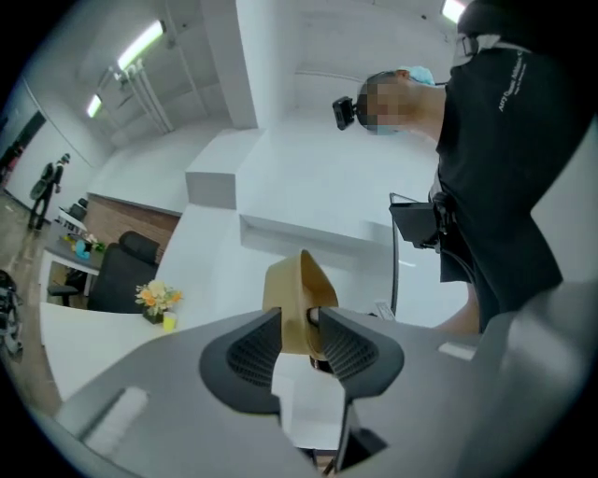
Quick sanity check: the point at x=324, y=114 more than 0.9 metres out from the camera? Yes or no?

yes

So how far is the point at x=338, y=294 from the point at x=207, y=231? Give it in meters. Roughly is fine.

0.83 metres

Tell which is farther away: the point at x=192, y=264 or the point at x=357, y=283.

the point at x=357, y=283

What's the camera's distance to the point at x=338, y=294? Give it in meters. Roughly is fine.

0.76 metres

